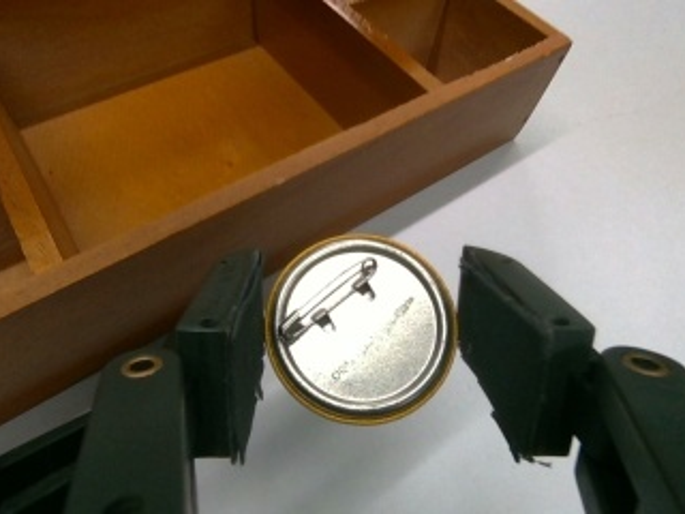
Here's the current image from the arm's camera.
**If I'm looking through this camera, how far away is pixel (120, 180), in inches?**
Pixel (120, 180) sits about 7.2 inches away.

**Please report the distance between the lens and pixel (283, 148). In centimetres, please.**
It's roughly 20.1 centimetres from the lens.

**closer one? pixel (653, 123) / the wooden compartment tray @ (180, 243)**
The nearer one is the wooden compartment tray @ (180, 243).

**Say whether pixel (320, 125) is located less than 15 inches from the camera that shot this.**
yes

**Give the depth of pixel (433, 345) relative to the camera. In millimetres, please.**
Roughly 94 millimetres from the viewpoint.

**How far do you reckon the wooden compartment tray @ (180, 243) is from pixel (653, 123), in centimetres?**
Around 24.2 centimetres, point to point.

